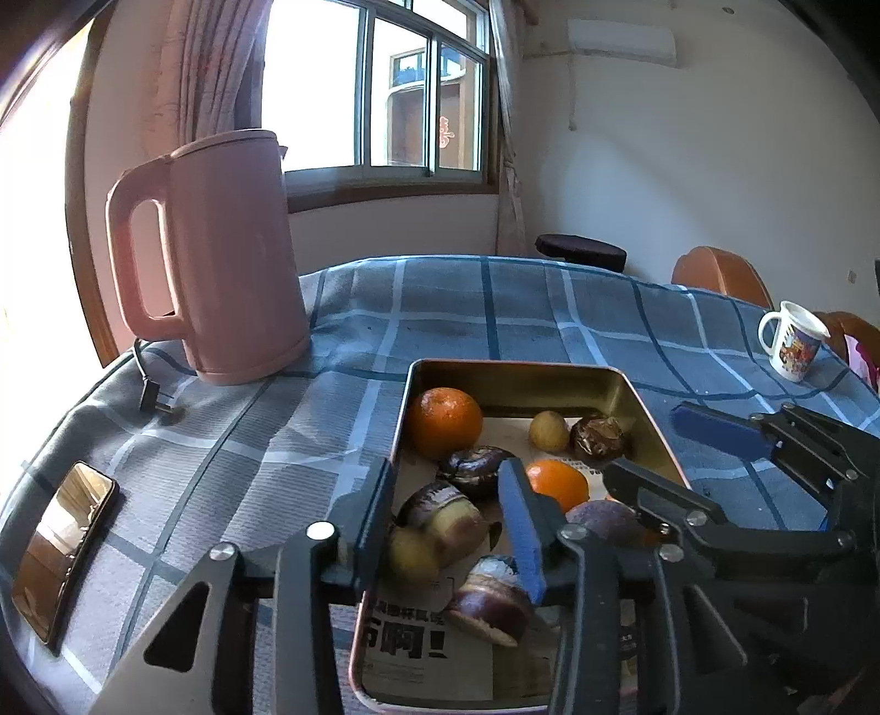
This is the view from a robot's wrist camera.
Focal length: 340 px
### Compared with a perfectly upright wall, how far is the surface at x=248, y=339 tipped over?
11 deg

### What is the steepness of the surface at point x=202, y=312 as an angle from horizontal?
86 deg

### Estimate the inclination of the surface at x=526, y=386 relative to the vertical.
2 deg

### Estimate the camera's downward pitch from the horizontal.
30 deg

